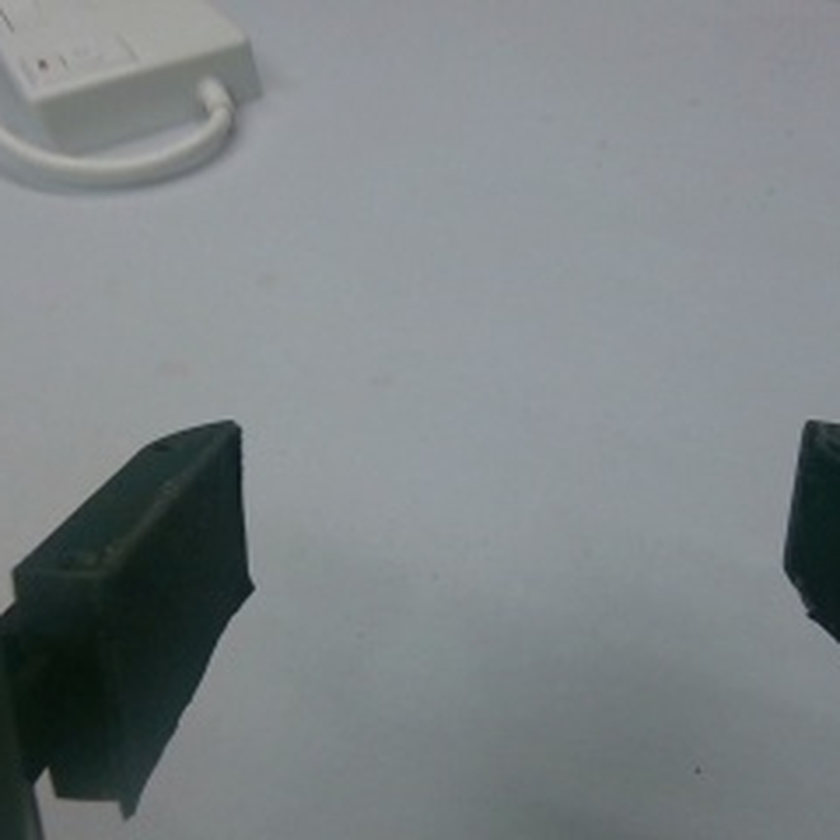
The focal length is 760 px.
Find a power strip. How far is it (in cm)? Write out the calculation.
Pixel: (110, 61)
Opposite edges: (12, 77), (257, 77)
Span in the image = 257 - 12 = 245 px
True span ≈ 8.9 cm
Distance from the camera = focal length * true span / span in the image = 760 * 8.9 / 245 = 27.6 cm
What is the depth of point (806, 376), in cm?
20.7
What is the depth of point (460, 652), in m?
0.157
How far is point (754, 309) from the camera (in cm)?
22.5
